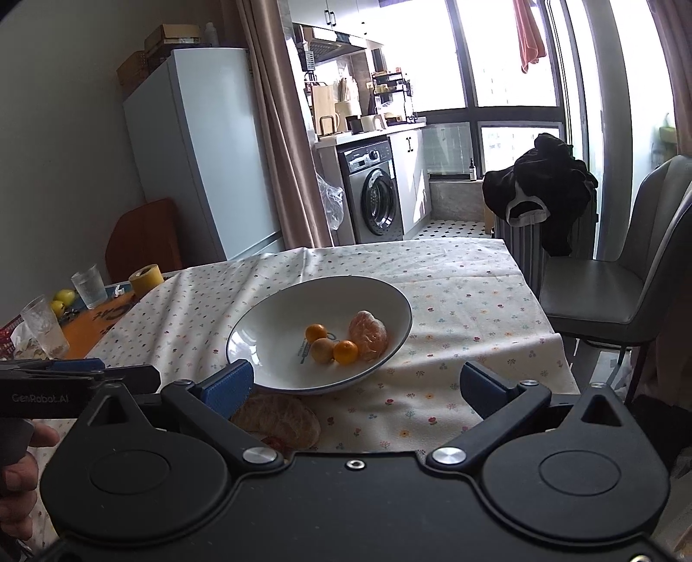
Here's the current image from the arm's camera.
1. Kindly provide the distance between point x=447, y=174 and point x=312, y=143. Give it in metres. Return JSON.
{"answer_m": 1.74}
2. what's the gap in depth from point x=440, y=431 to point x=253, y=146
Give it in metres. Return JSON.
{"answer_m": 0.97}
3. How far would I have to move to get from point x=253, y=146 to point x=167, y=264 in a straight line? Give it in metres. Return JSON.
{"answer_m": 0.59}
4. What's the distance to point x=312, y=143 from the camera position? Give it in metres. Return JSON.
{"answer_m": 1.49}
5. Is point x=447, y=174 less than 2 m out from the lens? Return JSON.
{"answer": false}
